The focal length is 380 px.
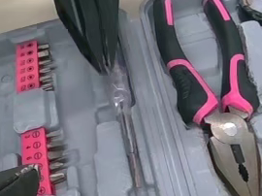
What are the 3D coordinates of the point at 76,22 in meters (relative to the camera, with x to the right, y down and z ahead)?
(-0.027, -0.038, 0.199)

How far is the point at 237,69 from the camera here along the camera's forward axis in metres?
0.237

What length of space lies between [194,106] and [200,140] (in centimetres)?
2.0

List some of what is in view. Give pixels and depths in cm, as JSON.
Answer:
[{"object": "thin screwdriver", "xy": [127, 133], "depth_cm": 22.9}]

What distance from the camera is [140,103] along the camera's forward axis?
23.8 cm

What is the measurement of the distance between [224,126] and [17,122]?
0.128 metres

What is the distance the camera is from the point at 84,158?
230 mm

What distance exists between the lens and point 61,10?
0.205 metres

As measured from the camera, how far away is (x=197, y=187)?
0.663 feet

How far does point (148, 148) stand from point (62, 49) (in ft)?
0.355

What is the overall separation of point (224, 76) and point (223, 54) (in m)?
0.019

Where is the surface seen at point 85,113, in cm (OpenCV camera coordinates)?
(-2.9, 1.1, 24.8)

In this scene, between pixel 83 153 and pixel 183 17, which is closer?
pixel 83 153

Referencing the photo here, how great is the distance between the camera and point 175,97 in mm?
236

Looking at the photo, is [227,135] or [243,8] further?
[243,8]

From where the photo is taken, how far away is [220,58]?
0.257m

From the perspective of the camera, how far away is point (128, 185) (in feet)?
0.693
